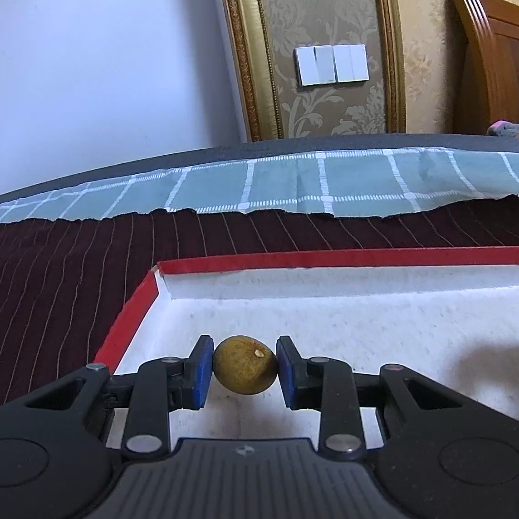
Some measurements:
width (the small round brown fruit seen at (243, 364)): 2.8 centimeters.
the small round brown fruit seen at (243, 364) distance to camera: 13.3 centimeters.
